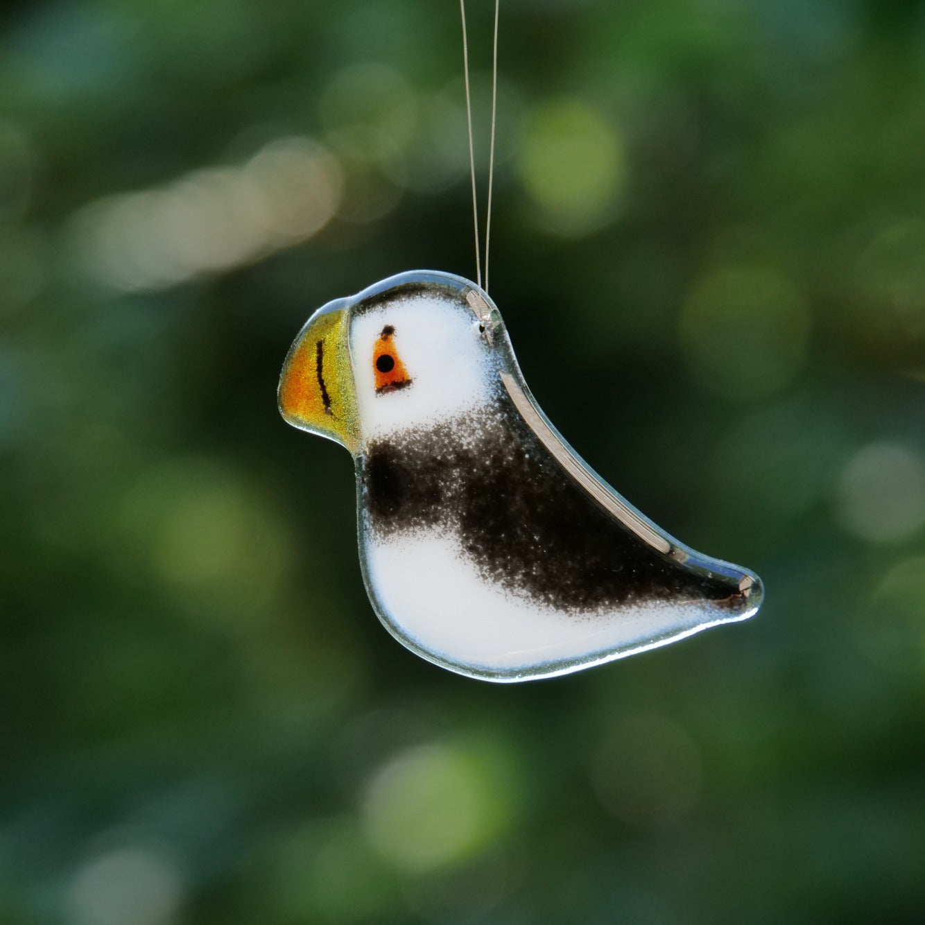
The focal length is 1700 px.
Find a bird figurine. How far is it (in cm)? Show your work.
Location: (486, 497)
Opposite edges: (315, 312), (634, 652)
Span in the image = √((634 - 315)² + (652 - 312)²) = 466 px
True span ≈ 7.3 cm
Depth = focal length × true span / span in the image = 1700 × 7.3 / 466 = 26.6 cm
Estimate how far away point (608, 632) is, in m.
0.262
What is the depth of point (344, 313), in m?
0.273
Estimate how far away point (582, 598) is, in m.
0.263
